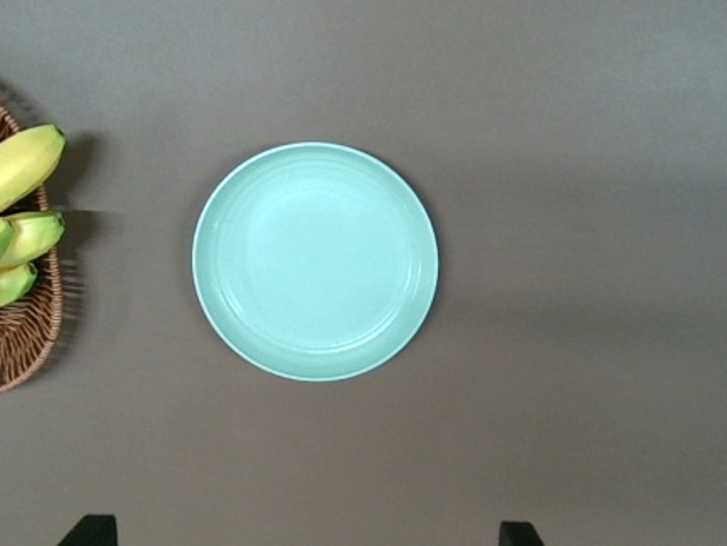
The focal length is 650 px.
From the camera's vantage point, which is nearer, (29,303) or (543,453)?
(29,303)

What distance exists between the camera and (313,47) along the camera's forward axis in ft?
1.66

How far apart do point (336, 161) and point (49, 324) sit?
10.81 inches

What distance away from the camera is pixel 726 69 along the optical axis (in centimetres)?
51.2

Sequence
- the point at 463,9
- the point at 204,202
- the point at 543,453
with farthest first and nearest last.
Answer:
1. the point at 543,453
2. the point at 204,202
3. the point at 463,9

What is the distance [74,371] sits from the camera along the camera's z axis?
0.57 m

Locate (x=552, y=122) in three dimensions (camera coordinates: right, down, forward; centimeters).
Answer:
(14.9, -11.8, 52.2)

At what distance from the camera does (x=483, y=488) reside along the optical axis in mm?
605

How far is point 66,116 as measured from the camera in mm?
516

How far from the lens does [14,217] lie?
478 mm

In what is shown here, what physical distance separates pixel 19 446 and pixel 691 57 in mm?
669

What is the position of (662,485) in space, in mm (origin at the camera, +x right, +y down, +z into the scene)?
(283, 202, 606)

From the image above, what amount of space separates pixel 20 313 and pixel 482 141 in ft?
1.36

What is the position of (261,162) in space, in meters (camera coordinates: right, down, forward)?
(-0.080, -0.085, 0.508)

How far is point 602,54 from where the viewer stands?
509 millimetres

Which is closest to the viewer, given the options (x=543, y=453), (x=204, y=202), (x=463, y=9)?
(x=463, y=9)

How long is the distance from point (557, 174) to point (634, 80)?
8.9 centimetres

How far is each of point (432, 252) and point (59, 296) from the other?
304 millimetres

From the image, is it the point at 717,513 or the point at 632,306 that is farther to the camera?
the point at 717,513

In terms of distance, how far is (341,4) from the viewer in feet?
1.64

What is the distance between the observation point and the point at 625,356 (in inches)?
22.52

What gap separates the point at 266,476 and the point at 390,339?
7.31 inches
